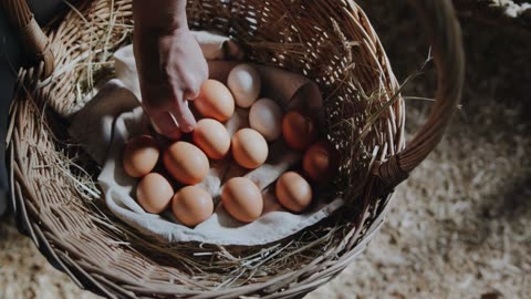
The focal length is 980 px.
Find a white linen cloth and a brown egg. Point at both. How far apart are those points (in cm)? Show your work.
White linen cloth: at (131, 121), depth ≈ 117.9 cm
Brown egg: at (186, 163), depth ≈ 112.3 cm
Offset across the image ≈ 8.7 cm
Depth offset = 117.9 − 112.3 = 5.6 cm
Distance = √(offset across the image² + depth offset²) = √(8.7² + 5.6²) = 10.3 cm
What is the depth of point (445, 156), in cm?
136.2
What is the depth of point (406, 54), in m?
1.413
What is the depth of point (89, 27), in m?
1.201
